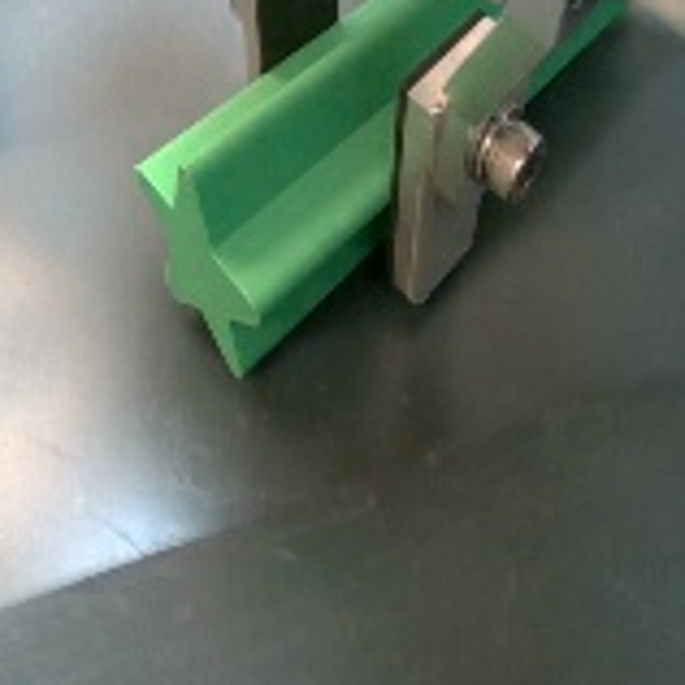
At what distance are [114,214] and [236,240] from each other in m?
0.042

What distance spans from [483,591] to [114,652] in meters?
0.045

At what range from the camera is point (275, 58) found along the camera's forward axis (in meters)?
0.142

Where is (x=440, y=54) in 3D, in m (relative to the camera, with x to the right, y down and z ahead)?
(0.018, -0.040, 0.124)

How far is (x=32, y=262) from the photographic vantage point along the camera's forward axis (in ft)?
0.472

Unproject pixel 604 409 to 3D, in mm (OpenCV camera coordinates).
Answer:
(43, 8, 113)

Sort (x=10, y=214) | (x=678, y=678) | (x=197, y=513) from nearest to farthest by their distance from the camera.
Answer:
1. (x=678, y=678)
2. (x=197, y=513)
3. (x=10, y=214)

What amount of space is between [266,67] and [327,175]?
0.94 inches

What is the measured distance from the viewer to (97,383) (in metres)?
0.131

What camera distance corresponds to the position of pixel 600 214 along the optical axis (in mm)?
159

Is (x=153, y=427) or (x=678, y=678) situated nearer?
(x=678, y=678)

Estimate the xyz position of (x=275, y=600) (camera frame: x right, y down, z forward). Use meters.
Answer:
(-0.009, 0.025, 0.087)

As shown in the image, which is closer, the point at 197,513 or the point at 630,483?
the point at 630,483

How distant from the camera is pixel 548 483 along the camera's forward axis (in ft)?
0.321

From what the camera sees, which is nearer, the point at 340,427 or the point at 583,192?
the point at 340,427

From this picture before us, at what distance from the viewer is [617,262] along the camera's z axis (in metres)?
0.153

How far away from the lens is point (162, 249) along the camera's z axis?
0.147 metres

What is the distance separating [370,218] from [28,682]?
3.38 inches

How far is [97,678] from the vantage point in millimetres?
80

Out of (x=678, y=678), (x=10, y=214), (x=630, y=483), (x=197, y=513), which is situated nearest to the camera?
(x=678, y=678)

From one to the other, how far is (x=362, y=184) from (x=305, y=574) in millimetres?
65

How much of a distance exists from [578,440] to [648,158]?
8.6cm

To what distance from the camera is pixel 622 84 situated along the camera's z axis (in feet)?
0.594
